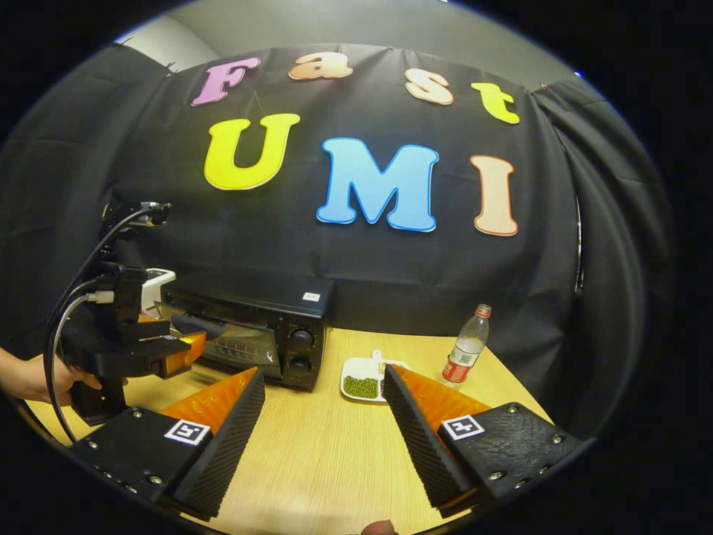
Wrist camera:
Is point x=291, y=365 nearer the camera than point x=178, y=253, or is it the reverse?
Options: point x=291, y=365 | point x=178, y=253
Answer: point x=291, y=365
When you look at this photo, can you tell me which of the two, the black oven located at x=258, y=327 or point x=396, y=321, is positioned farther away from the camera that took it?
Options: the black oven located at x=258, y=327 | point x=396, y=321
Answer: point x=396, y=321
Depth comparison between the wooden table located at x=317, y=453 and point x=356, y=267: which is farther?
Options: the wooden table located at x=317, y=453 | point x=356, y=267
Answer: point x=356, y=267
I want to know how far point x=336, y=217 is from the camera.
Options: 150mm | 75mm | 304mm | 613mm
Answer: 613mm
